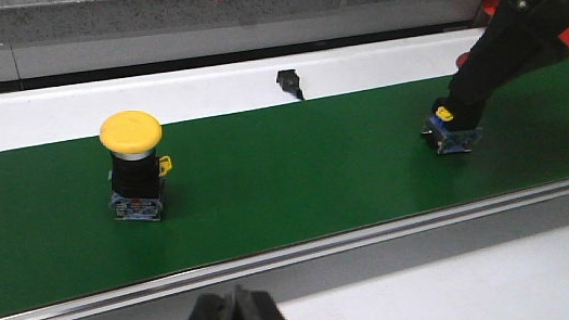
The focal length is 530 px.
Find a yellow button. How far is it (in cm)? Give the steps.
Pixel: (129, 131)
Edge pixels: (100, 132), (162, 132)
Span in the image = 162 − 100 = 62 px
Physical span ≈ 3.6 cm
Distance from the camera = focal length × physical span ÷ span in the image = 530 × 3.6 ÷ 62 = 30.8 cm
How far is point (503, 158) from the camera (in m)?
0.431
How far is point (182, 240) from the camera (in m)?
0.361
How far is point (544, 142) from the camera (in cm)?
44.7
